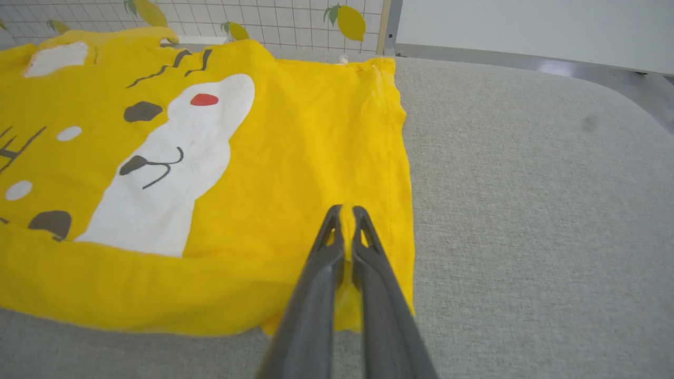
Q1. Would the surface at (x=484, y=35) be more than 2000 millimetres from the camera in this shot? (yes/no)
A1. no

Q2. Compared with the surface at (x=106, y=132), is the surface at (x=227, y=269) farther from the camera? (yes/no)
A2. no

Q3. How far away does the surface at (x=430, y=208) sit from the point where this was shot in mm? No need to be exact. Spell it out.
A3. one hundred eighty-two millimetres

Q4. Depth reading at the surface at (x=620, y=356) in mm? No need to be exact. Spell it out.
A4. one hundred thirty-six millimetres

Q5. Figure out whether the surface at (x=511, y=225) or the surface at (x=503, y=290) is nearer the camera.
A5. the surface at (x=503, y=290)

